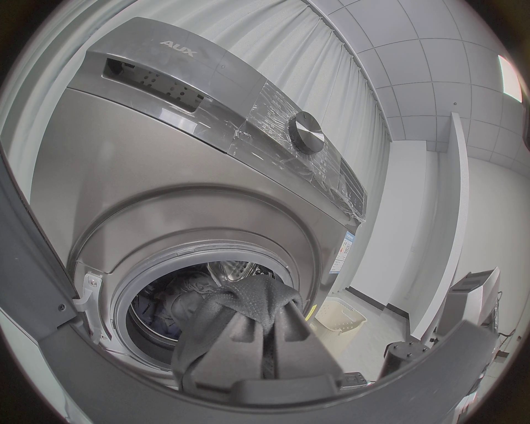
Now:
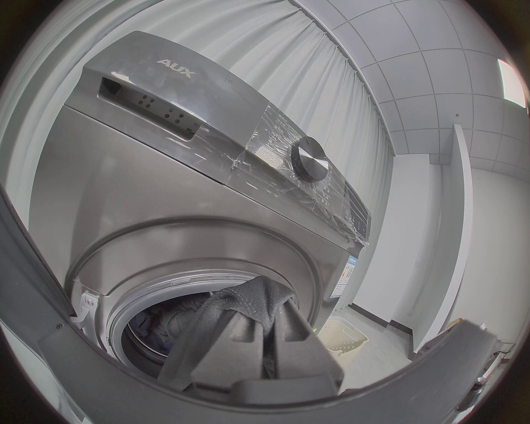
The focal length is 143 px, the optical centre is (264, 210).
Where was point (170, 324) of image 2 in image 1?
[173, 306]
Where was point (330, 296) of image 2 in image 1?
[329, 272]
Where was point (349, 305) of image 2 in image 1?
[347, 289]
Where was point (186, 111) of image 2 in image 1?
[190, 85]
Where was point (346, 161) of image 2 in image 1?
[342, 144]
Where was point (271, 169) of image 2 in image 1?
[270, 139]
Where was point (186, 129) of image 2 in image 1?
[188, 104]
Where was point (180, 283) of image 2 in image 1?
[184, 253]
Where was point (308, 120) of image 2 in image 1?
[304, 99]
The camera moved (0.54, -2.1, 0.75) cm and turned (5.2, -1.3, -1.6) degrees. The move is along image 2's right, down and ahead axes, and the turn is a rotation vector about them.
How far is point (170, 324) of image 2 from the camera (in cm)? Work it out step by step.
Same point in image 1: (173, 306)
Lens distortion: too large to triangulate
Depth by eye: about 25.4 cm
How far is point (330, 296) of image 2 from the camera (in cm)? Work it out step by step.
Same point in image 1: (329, 272)
Lens distortion: too large to triangulate
Depth by eye: about 28.5 cm
